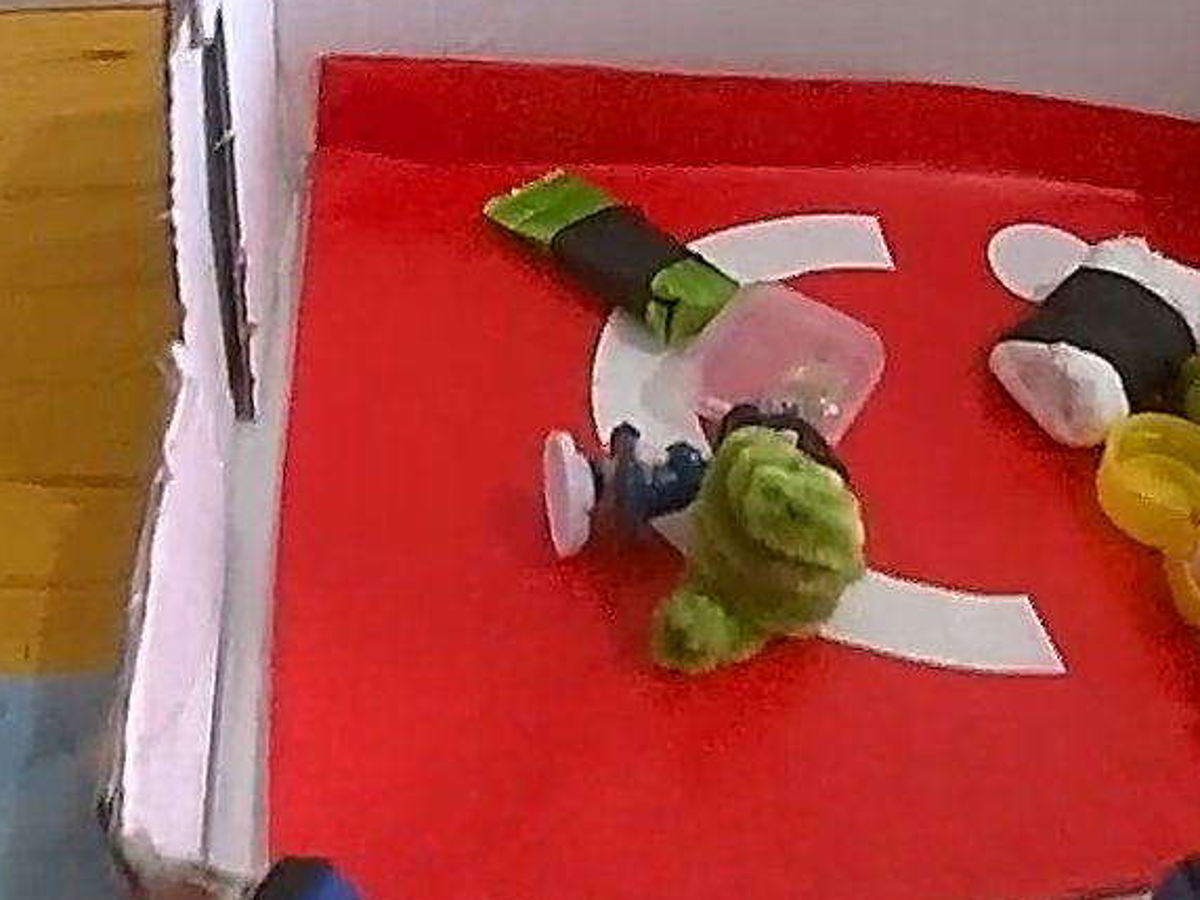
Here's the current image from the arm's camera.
(1) Would a 1cm slot accommodate the green fuzzy toy located at x=779, y=536 widthwise? (yes/no)
Solution: No.
(2) length the green fuzzy toy located at x=779, y=536 please
Measure in cm. A rough figure will do.
Solution: 4cm.
